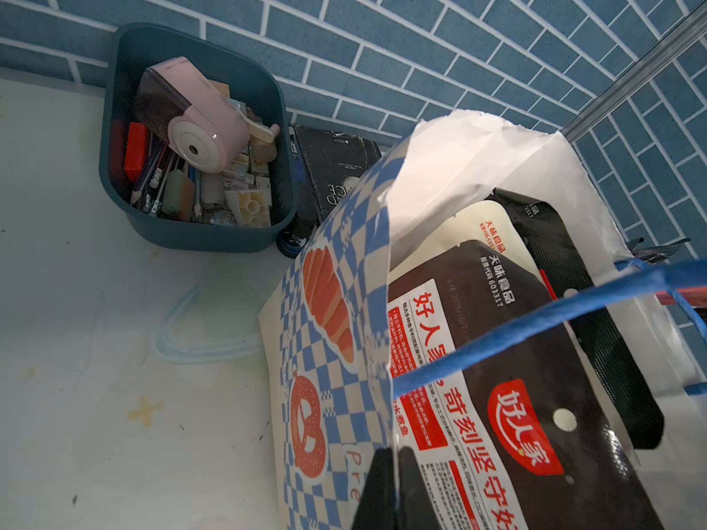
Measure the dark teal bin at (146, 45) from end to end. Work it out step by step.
True size ≈ 23.6 cm
Edge pixels: (193, 249), (207, 42)
Apparent size = √((207 − 193)² + (249 − 42)²) = 207 px
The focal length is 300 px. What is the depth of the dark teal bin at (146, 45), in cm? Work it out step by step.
Depth = focal length × true size ÷ apparent size = 300 × 23.6 ÷ 207 = 34.2 cm
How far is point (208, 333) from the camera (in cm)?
30.2
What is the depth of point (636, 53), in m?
0.57
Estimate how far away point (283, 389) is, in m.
0.23
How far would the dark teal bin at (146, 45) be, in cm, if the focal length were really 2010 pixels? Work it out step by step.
Depth = focal length × true size ÷ apparent size = 2010 × 23.6 ÷ 207 = 229.2 cm
